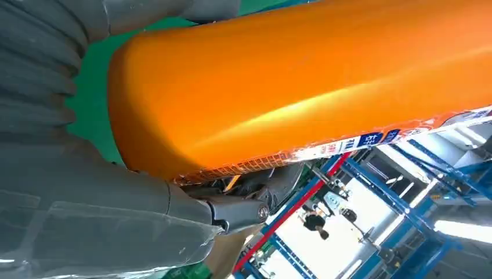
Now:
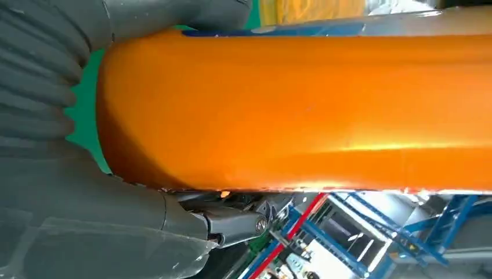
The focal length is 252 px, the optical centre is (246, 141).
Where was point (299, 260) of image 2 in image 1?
[337, 198]
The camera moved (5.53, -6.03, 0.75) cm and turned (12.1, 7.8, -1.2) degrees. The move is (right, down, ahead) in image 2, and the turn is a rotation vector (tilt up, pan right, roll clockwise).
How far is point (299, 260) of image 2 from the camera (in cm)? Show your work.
Same point in image 1: (337, 198)
Lens distortion: small
Corrected for the turn = (337, 198) rotated by (-12.1, -7.8, 1.2) degrees = (303, 256)
Shift in x = 303 − 299 = 4 px, too small to triangulate
Depth ≈ 394.6 cm
